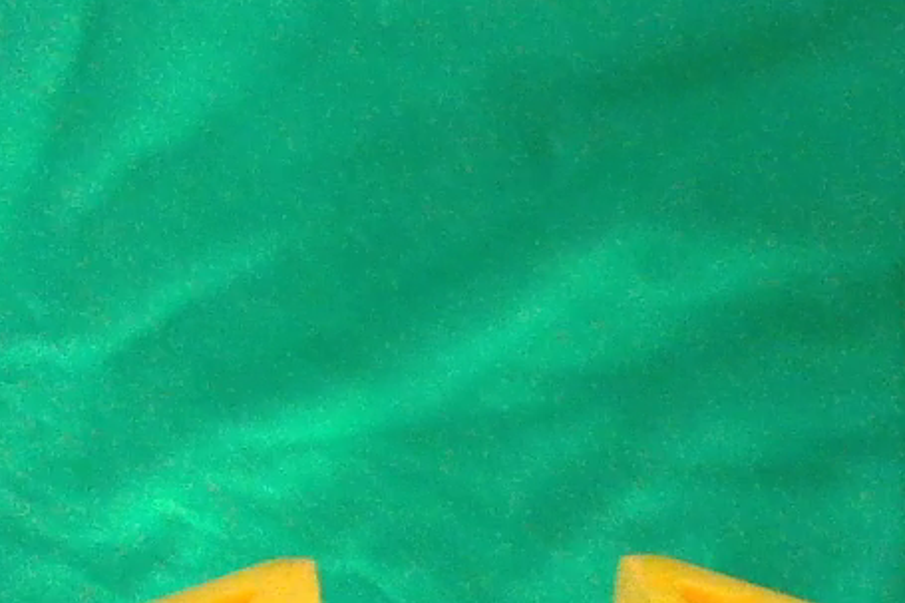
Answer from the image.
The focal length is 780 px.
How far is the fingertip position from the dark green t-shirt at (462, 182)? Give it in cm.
7.0
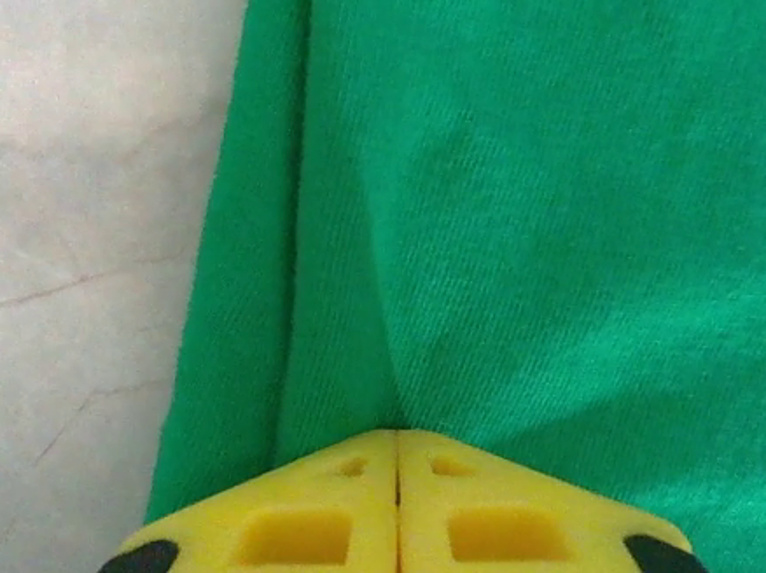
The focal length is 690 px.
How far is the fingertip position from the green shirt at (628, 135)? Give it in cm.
6.0
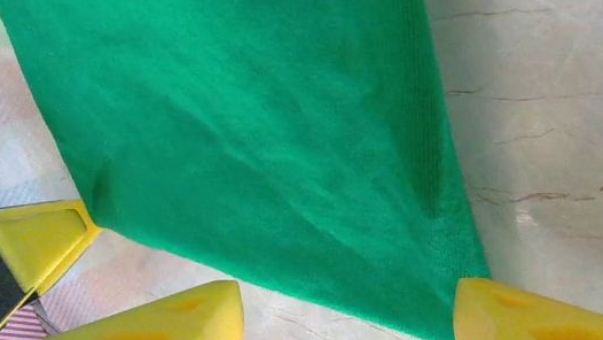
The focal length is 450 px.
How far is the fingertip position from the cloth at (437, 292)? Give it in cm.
3.7
